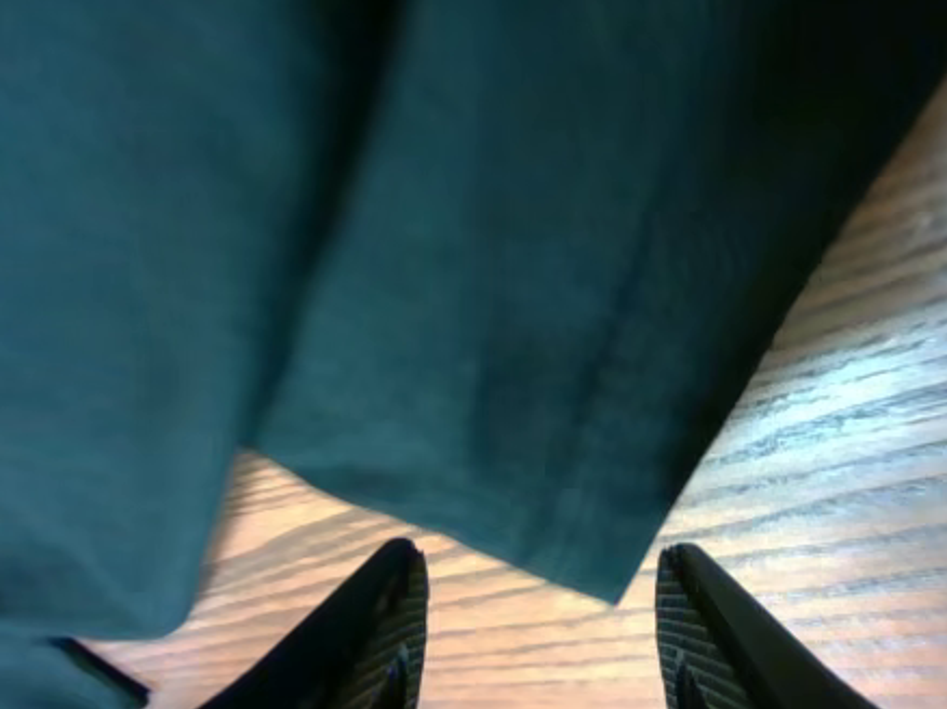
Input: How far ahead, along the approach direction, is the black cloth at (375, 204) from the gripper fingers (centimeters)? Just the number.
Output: 1.9
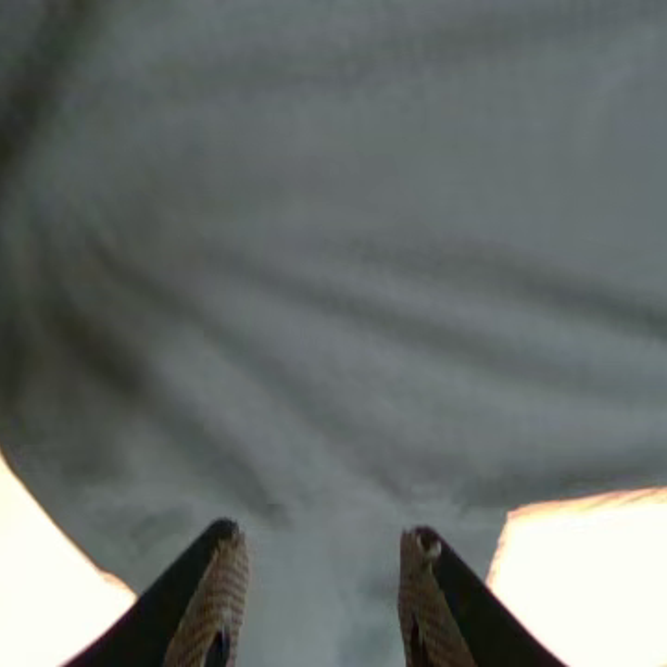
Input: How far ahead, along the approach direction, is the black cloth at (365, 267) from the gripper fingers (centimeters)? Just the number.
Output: 15.3
